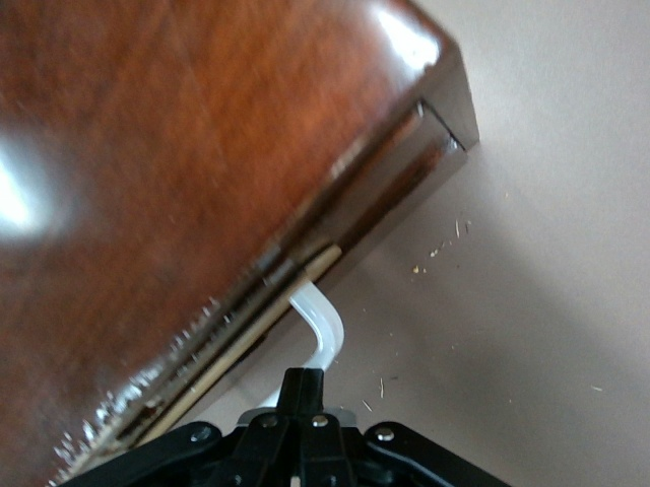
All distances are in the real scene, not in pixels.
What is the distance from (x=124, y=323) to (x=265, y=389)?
0.873 feet

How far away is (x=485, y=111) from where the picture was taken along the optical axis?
0.851 ft

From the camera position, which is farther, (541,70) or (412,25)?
(541,70)

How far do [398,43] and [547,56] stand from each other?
21.9cm

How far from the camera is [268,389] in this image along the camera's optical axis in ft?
1.182

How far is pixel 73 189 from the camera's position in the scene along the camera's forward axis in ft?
0.384

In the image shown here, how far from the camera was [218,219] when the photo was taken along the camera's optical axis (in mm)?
100

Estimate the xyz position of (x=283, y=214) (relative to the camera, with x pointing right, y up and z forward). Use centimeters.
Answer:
(-1.1, 0.8, 9.4)

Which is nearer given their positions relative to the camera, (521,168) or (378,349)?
(521,168)

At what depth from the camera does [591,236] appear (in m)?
0.249

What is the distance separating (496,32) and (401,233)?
144mm

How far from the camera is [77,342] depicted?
0.128 metres

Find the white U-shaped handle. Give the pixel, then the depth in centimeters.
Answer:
(320, 331), 15.7 centimeters

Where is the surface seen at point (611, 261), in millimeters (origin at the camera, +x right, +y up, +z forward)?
(180, -8, 247)

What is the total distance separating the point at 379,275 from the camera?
30.4 cm

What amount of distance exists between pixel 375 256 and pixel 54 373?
21.6 centimetres

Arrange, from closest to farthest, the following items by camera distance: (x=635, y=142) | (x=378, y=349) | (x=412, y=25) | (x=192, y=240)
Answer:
(x=412, y=25) → (x=192, y=240) → (x=635, y=142) → (x=378, y=349)

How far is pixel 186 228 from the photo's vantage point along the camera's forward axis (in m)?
0.104
